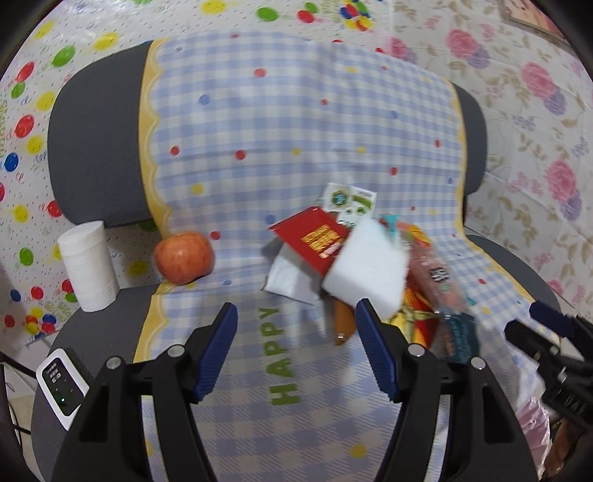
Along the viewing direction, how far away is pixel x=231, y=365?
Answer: 18.2 cm
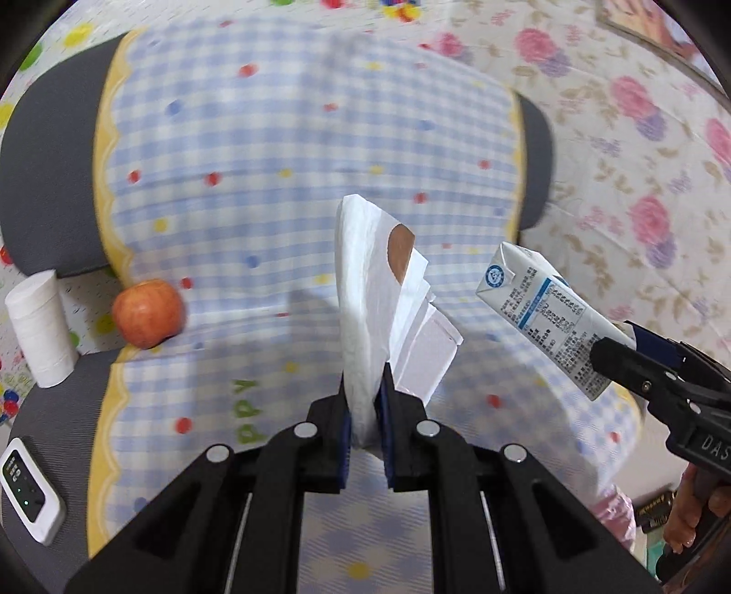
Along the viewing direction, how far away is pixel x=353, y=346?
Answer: 10.6 cm
